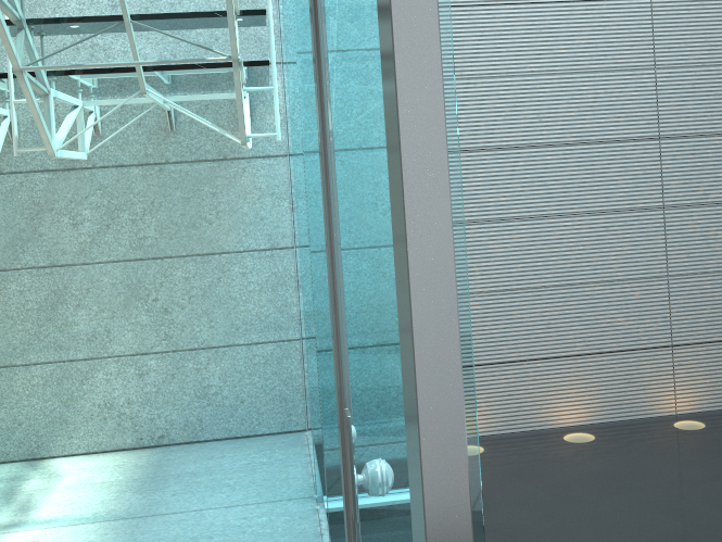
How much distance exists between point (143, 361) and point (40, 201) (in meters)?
0.80

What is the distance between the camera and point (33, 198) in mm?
4114

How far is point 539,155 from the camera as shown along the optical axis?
163 inches

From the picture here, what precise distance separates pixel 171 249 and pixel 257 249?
1.21ft

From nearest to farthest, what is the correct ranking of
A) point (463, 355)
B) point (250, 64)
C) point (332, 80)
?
1. point (332, 80)
2. point (463, 355)
3. point (250, 64)

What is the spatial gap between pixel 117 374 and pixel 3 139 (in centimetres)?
109

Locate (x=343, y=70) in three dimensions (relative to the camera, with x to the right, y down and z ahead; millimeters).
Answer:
(-18, -203, 965)

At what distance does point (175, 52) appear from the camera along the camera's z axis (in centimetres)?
411

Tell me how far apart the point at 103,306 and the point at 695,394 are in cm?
262

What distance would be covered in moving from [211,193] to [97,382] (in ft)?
3.06

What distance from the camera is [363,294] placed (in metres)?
0.94

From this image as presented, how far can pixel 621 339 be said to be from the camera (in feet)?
13.9

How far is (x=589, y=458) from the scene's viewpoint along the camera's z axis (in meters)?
3.80

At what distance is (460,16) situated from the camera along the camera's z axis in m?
4.04

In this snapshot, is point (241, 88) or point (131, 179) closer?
point (241, 88)

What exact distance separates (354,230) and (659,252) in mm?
3515

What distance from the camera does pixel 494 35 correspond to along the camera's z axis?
4066 millimetres

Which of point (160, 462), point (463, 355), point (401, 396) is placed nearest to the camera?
point (401, 396)

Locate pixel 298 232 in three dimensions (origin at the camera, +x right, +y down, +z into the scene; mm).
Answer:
(-214, -131, 3312)

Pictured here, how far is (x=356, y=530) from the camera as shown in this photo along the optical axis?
1305 millimetres

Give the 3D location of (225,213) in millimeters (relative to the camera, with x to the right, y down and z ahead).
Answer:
(-586, -251, 4198)

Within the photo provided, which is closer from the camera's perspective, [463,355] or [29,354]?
[463,355]
